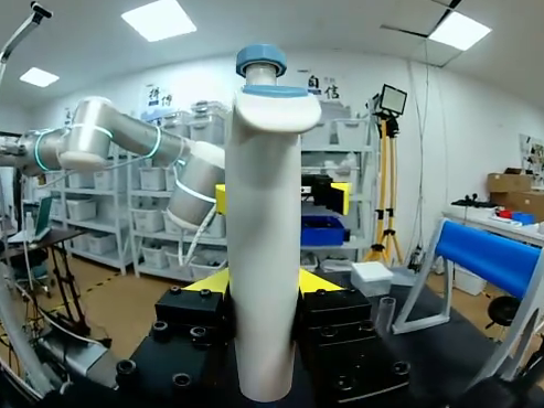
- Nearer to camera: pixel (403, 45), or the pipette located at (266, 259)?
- The pipette located at (266, 259)
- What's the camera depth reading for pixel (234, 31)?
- Around 1.91 meters
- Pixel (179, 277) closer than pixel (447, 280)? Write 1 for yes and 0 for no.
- 0
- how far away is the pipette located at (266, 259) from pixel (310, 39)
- Around 2.72 meters
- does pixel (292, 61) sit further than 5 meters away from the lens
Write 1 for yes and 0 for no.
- 0
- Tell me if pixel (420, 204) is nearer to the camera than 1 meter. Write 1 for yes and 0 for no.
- 0
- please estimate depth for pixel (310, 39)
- Around 2.06 meters
